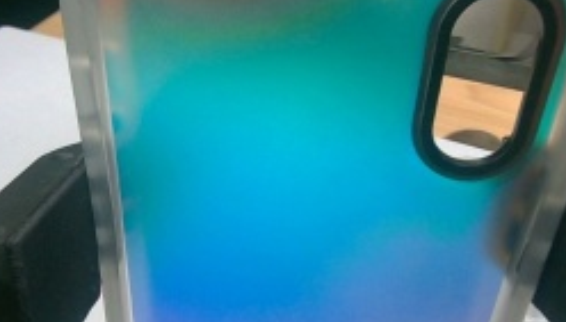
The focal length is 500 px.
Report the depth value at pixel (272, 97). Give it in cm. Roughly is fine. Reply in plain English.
7 centimeters from the camera.
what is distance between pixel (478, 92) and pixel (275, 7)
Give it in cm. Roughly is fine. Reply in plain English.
Somewhere around 41 centimeters.
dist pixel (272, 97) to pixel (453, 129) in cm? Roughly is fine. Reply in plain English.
Roughly 36 centimeters in a straight line.
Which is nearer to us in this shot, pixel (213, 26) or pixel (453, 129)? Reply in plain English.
Looks like pixel (213, 26).
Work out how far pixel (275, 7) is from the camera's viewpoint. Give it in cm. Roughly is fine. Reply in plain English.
Estimated at 6 centimeters.
